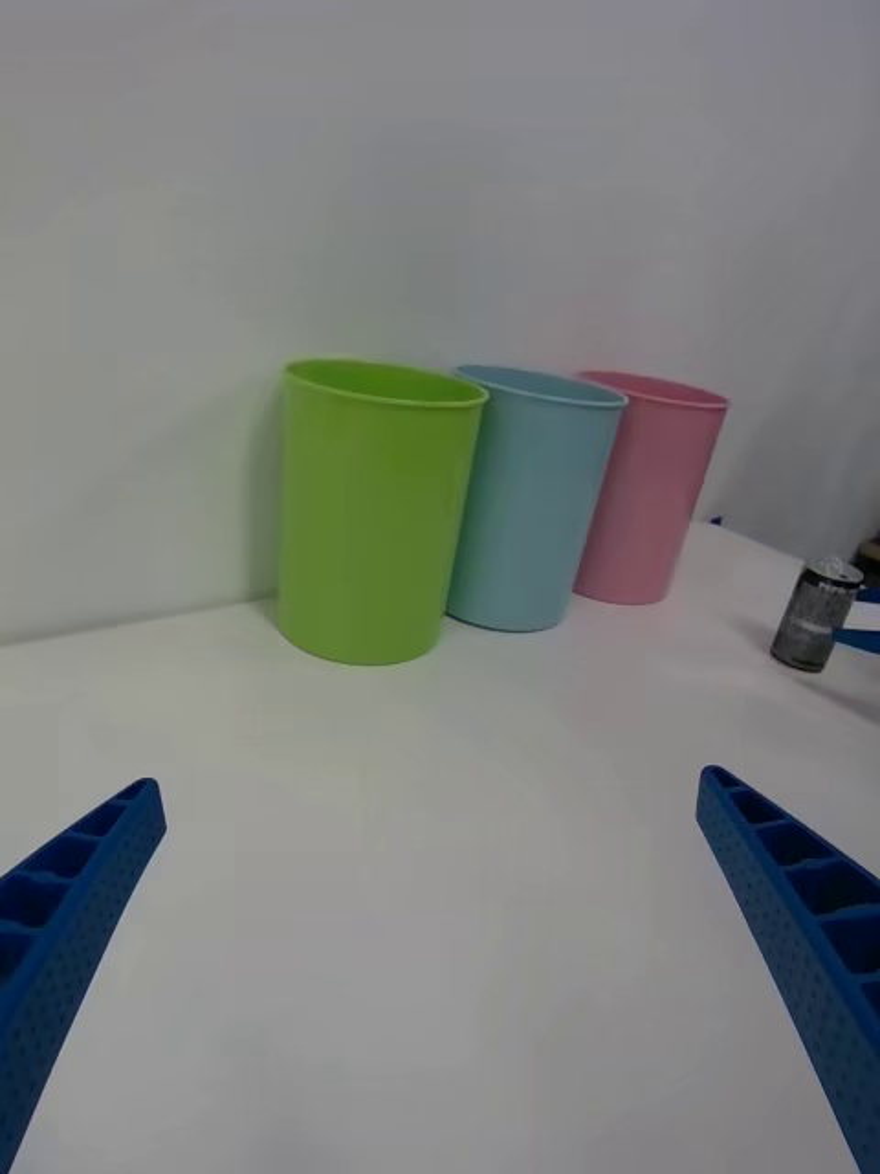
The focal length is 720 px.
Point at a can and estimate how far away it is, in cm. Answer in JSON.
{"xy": [811, 615], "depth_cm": 64.8}
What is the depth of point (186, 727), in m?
0.473
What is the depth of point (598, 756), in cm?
51.0
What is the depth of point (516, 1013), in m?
0.328
